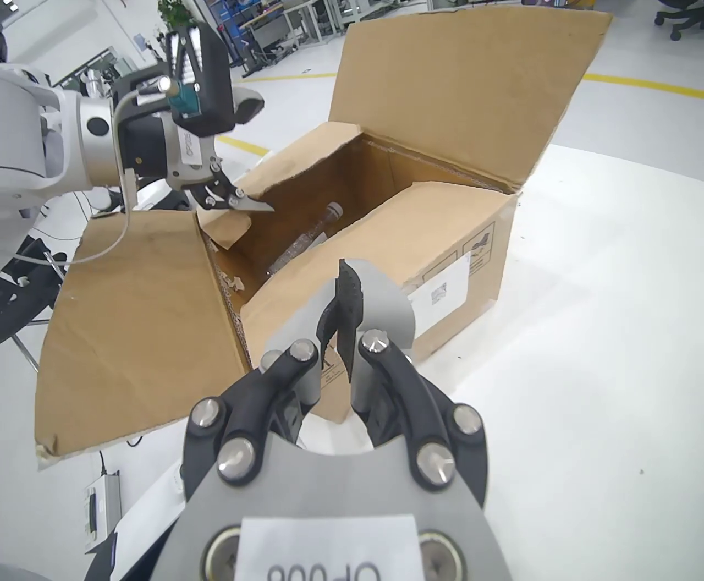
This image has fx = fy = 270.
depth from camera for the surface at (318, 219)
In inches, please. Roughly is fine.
15 in

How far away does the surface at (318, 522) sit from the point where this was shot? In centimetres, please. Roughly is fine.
5 cm

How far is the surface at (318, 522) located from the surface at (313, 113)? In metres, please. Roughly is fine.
2.89 m

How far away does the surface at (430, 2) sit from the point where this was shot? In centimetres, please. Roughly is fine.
245 cm

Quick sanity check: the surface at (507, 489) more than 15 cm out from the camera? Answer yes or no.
Yes

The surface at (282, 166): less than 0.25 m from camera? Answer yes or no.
No

